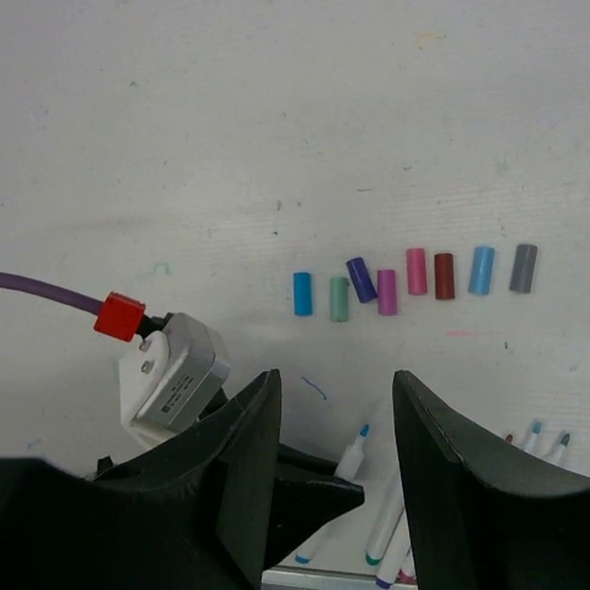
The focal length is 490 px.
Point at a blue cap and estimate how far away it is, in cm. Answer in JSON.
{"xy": [359, 273], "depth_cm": 33.0}
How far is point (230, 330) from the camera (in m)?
0.363
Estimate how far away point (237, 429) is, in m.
0.097
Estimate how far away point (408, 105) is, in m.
0.327
